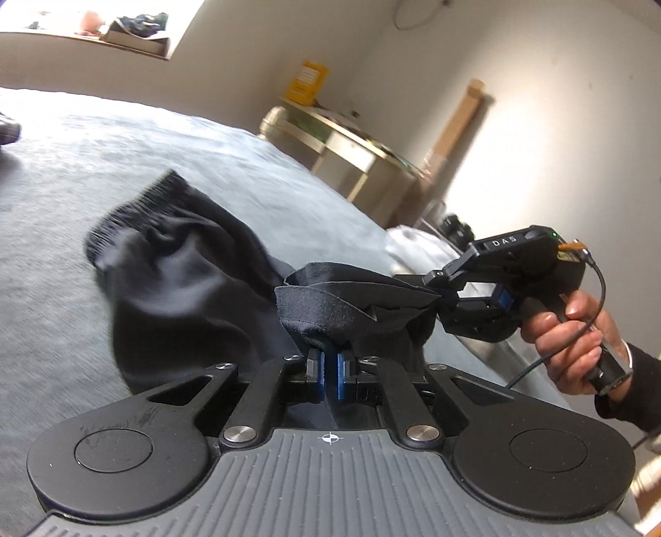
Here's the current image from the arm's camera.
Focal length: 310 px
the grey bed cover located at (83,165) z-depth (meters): 0.3
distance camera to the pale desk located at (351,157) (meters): 1.3
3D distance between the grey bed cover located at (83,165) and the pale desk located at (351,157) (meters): 1.2
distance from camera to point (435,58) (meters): 1.4
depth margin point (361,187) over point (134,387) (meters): 1.2
